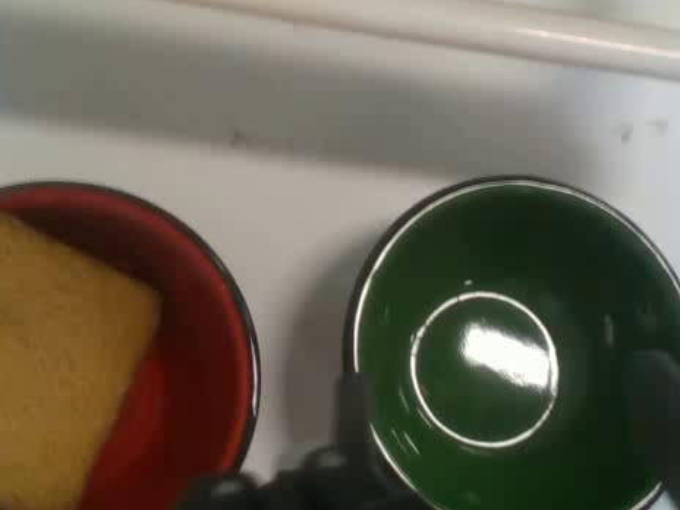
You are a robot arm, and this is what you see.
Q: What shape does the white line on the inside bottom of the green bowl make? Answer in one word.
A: Circle
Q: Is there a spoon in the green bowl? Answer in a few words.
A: No, there isn't.
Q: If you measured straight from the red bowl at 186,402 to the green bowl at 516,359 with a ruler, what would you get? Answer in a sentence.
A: The distance is about 16.1 centimeters.
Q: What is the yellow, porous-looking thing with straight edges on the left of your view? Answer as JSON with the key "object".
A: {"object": "sponge"}
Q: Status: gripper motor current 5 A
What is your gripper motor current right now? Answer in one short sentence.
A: My gripper motor current is 5 A.
